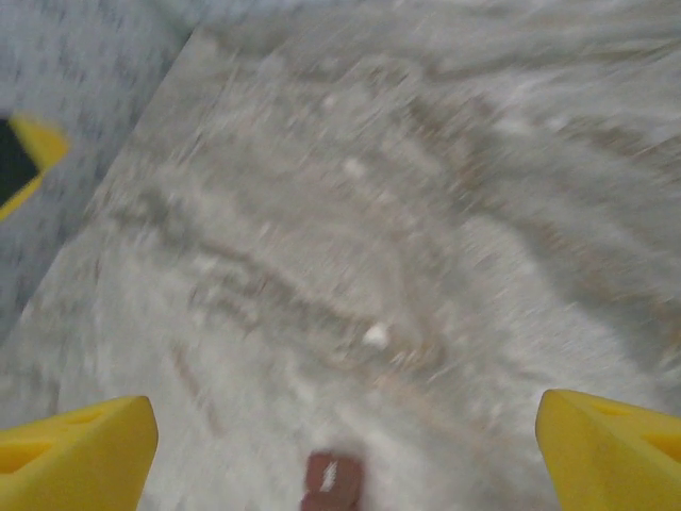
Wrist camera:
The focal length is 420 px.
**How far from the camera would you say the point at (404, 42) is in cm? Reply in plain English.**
Its depth is about 47.7 cm.

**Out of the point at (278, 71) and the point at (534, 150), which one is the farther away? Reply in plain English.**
Farther: the point at (278, 71)

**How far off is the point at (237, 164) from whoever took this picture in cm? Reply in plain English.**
Its depth is about 51.3 cm.

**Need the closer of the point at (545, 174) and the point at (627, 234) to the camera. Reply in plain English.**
The point at (627, 234).

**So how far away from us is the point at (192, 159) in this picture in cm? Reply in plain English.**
Maybe 56.1 cm.

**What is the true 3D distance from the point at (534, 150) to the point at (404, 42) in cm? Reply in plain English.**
They're about 22.2 cm apart.

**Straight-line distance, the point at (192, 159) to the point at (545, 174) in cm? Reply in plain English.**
I get 43.6 cm.

